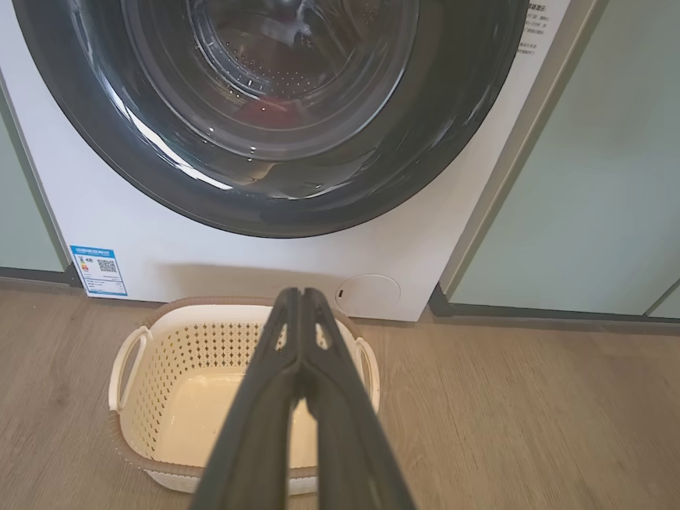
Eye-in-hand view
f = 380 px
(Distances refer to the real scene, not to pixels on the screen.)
Length of the straight line joining the spot at pixel (3,27) and the spot at pixel (513,189)? Round it. Answer: As the crow flies, the spot at pixel (3,27) to the spot at pixel (513,189) is 63 centimetres.
From this vantage point, how far off is the spot at pixel (544,213)? Round it. Answer: The spot at pixel (544,213) appears at a camera distance of 58 centimetres.
depth from camera for the spot at pixel (76,395)
Round it. Answer: From the viewpoint of this photo, the spot at pixel (76,395) is 56 centimetres away.
